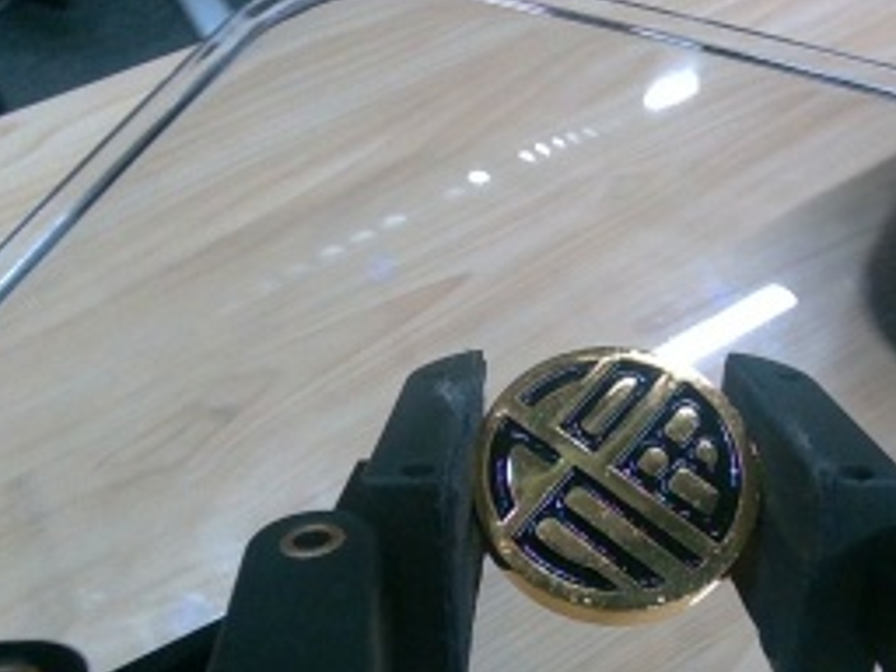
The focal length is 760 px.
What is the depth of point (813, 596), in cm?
7.8
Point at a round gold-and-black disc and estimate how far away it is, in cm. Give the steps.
Position in the image: (617, 477)
Edge pixels: (617, 351), (617, 621)
Size in pixels = 621 − 351 = 270 px
Actual size ≈ 3.3 cm
Depth = focal length × actual size ÷ size in pixels = 760 × 3.3 ÷ 270 = 9.3 cm
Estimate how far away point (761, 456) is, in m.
0.090
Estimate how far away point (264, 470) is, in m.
0.229
